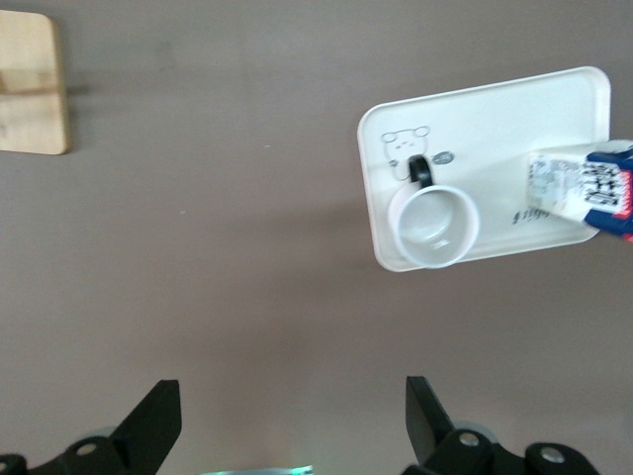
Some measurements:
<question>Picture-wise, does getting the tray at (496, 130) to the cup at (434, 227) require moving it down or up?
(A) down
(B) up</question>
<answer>(A) down</answer>
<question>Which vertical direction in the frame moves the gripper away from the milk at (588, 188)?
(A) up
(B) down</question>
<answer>(B) down</answer>
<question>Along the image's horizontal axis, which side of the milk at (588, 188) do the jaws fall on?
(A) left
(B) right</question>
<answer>(A) left</answer>
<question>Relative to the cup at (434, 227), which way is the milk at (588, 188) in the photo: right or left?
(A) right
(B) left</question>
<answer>(A) right</answer>
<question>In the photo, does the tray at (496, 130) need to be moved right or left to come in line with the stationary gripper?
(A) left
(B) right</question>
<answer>(A) left</answer>
